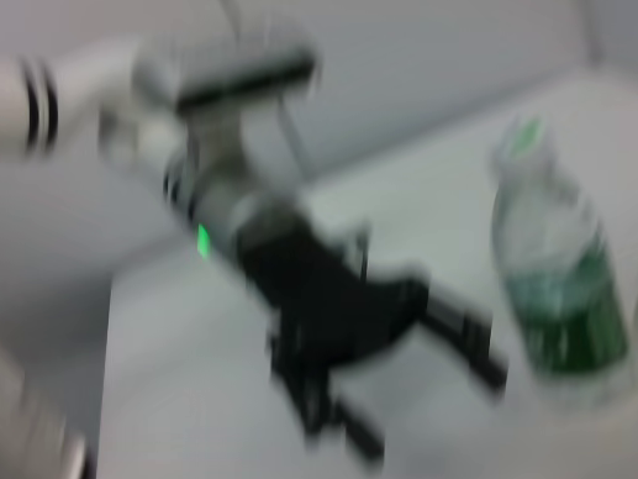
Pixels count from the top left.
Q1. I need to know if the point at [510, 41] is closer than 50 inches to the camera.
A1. Yes.

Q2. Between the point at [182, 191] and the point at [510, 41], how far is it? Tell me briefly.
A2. Straight line: 20.3 inches.

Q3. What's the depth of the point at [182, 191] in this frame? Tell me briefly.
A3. It's roughly 17.1 inches from the lens.

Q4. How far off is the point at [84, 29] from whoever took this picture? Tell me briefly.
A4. About 29.6 inches.

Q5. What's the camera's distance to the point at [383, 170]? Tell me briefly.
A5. About 30.9 inches from the camera.

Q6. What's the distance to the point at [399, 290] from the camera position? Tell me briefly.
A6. It's about 14.6 inches away.

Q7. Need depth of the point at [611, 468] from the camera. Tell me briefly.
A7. It's 15.2 inches away.

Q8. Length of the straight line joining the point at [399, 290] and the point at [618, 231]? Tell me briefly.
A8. About 10.3 inches apart.

